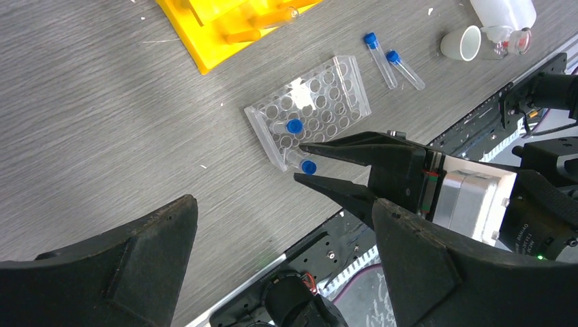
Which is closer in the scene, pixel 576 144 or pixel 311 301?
pixel 576 144

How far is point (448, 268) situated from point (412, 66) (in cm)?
40.0

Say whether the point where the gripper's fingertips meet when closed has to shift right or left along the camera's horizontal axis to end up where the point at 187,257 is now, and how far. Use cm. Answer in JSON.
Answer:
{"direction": "left", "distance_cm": 4.4}

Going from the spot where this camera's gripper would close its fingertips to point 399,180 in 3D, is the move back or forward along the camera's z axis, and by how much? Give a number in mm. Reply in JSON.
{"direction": "forward", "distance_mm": 87}

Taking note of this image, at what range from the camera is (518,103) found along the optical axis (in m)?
0.554

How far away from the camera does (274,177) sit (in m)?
0.366

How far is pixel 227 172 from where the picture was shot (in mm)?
335

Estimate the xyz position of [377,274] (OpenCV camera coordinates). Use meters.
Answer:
(0.157, 0.193, 0.518)

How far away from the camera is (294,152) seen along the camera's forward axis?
351 mm

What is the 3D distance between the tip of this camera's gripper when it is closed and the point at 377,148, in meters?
0.118

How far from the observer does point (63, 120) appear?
0.823 ft

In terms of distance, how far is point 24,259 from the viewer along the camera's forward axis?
0.268 m

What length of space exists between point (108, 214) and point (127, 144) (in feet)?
0.240

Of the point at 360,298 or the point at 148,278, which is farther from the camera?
the point at 360,298

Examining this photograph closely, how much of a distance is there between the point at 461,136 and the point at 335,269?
0.324 meters

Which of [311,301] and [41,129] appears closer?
[41,129]

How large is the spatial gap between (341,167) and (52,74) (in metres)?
0.327

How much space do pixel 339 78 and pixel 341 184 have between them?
133 millimetres

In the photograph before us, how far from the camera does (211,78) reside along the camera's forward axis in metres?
0.297

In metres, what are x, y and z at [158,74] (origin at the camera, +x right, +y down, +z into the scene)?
(-0.122, -0.085, 0.274)

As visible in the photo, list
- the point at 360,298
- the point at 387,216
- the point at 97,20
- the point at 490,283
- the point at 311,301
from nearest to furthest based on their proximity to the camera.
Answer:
the point at 490,283
the point at 387,216
the point at 97,20
the point at 311,301
the point at 360,298

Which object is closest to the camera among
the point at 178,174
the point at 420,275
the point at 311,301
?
the point at 420,275

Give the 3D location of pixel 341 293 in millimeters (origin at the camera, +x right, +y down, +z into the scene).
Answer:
(83, 202, 463)

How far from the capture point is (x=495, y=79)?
0.516 metres

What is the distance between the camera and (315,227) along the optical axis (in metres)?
0.426

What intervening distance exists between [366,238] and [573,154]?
28.9 centimetres

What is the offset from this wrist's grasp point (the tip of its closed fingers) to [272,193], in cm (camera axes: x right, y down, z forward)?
(-1.8, 1.7, 22.2)
